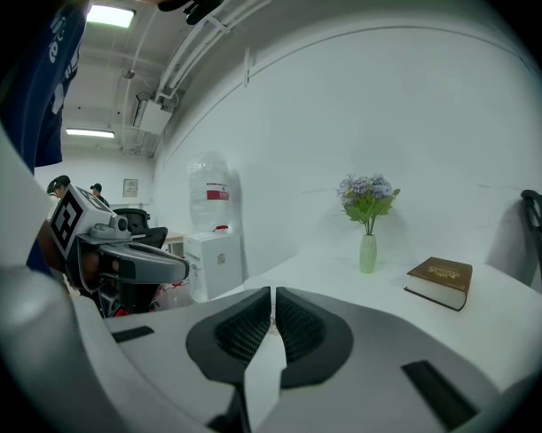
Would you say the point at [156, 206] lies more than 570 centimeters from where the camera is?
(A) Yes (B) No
B
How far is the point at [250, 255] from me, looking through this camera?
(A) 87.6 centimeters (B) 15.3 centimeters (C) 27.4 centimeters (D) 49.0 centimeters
A
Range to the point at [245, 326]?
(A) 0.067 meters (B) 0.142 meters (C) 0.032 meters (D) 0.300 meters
A
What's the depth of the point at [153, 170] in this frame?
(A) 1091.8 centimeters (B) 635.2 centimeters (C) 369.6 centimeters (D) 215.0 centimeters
C
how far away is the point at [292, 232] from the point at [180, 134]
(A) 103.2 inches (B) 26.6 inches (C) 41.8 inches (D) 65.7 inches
A
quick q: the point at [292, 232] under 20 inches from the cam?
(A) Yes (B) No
B
